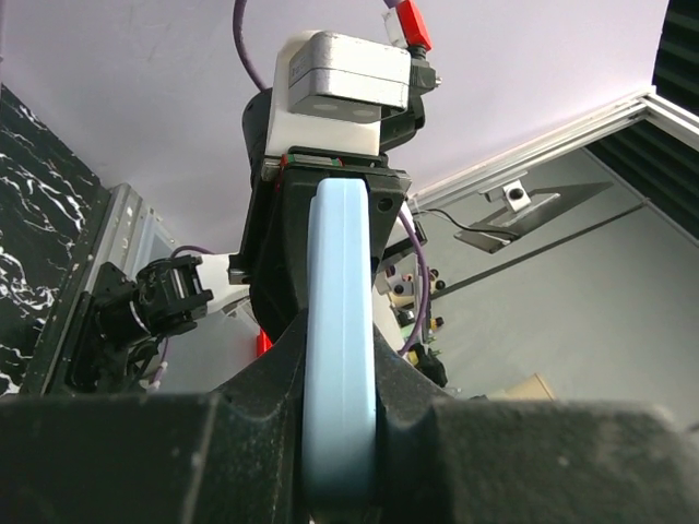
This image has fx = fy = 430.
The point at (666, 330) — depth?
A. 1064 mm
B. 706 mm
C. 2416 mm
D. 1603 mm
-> C
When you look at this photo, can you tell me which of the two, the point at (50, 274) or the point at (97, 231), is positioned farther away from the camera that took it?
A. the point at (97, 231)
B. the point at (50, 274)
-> A
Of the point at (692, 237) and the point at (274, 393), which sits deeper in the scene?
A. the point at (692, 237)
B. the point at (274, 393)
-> A
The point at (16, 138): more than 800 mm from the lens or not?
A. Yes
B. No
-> B
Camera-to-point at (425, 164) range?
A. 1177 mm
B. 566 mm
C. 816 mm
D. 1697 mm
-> C
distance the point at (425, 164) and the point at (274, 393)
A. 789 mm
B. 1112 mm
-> A
